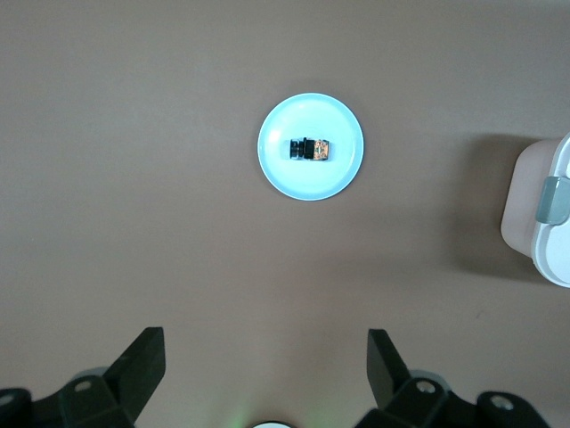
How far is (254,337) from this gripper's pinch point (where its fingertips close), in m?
0.553

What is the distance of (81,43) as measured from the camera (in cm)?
61.4

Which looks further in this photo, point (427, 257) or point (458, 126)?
point (427, 257)

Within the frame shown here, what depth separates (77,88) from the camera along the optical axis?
0.627 meters

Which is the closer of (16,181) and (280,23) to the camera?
(280,23)

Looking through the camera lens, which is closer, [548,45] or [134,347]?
[134,347]

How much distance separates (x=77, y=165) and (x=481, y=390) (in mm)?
900

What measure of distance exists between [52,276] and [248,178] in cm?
44.6

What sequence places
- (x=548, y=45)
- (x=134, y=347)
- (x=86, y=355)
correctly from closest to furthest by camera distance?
(x=134, y=347)
(x=548, y=45)
(x=86, y=355)

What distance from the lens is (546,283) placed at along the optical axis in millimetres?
642

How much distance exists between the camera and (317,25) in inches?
23.30

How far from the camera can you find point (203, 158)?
63.6 cm

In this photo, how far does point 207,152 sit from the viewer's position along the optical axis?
63.4cm

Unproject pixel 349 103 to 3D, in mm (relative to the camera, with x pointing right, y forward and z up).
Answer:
(109, 610, 201)

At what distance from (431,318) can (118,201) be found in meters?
0.641

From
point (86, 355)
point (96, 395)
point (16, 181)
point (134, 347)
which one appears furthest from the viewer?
point (86, 355)

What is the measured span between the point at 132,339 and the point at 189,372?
0.440 ft

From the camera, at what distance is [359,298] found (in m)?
0.664

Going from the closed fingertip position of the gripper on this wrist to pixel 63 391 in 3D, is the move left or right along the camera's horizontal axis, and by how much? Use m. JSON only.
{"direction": "left", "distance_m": 0.057}

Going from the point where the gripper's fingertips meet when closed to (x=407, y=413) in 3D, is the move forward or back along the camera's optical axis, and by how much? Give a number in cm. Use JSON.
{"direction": "back", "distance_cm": 7.4}

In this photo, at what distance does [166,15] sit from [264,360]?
66.9 centimetres

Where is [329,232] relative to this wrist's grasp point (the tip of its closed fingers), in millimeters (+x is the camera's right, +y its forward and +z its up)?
(87, 482, 35)

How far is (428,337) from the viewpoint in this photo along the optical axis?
67.0cm

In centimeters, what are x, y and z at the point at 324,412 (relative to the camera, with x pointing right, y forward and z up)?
(7.5, 70.4, -39.9)

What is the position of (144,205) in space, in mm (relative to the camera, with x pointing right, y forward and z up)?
(-272, 655, 23)

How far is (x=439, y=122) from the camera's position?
60.7cm

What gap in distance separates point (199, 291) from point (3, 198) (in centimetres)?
42.2
